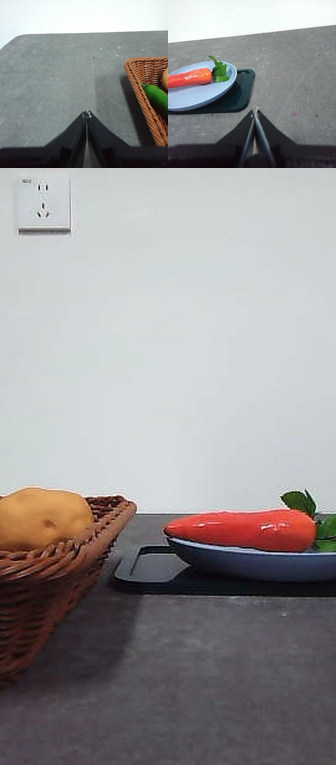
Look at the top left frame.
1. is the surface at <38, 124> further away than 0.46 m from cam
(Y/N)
N
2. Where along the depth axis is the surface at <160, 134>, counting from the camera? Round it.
19 cm
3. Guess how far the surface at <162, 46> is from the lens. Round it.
58 cm
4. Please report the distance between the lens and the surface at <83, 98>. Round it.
34 cm
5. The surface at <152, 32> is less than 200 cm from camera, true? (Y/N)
Y
